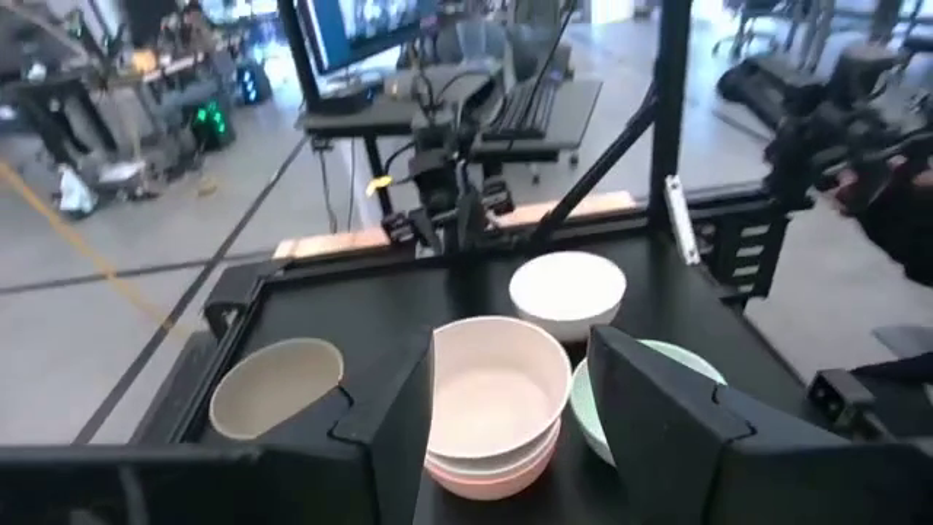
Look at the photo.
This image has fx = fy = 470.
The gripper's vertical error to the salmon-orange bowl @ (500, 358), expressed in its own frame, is 0.213 meters down.
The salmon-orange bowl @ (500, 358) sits 0.413 meters from the gripper's fingertips.
